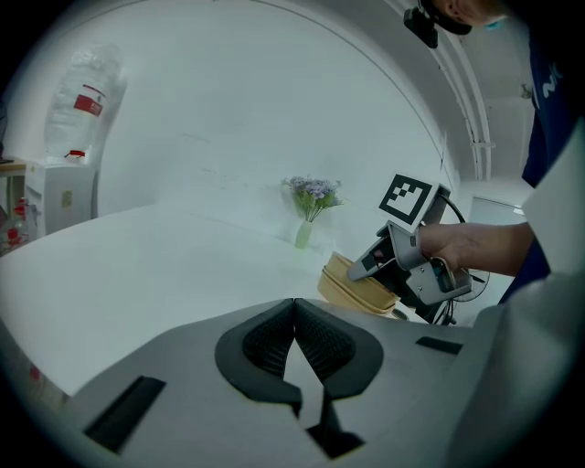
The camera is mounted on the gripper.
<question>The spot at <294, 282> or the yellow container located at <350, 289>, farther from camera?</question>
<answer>the spot at <294, 282></answer>
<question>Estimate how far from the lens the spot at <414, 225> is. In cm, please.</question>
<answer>12.5cm</answer>
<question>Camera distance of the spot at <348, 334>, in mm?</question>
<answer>57mm</answer>
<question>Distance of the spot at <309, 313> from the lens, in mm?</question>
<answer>84mm</answer>
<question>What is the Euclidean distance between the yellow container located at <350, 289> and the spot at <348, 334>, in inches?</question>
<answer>8.3in</answer>
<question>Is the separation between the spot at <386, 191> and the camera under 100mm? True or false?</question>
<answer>false</answer>
